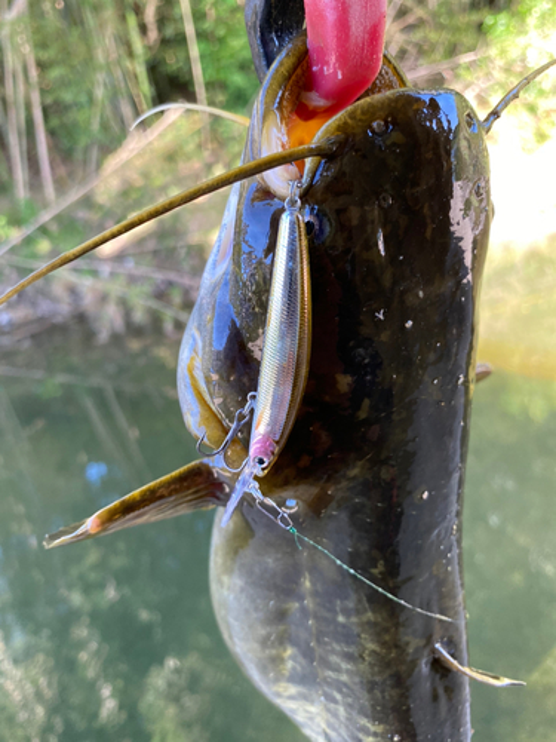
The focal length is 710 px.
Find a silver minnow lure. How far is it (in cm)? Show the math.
Location: (279, 352)
Opposite edges: (226, 524), (297, 186)
Span in the image = sqrt((297 - 226)^2 + (524 - 186)^2) = 345 px
Real span: about 9.7 cm
Distance from the camera = focal length * real span / span in the image = 710 * 9.7 / 345 = 20.0 cm
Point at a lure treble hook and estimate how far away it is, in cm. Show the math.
Location: (232, 432)
Opposite edges: (211, 457), (255, 392)
Span in the image = sqrt((255 - 211)^2 + (457 - 392)^2) = 78 px
Real span: about 2.7 cm
Distance from the camera = focal length * real span / span in the image = 710 * 2.7 / 78 = 24.6 cm
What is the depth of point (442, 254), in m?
0.215
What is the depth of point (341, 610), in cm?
28.1
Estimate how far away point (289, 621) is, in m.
0.313
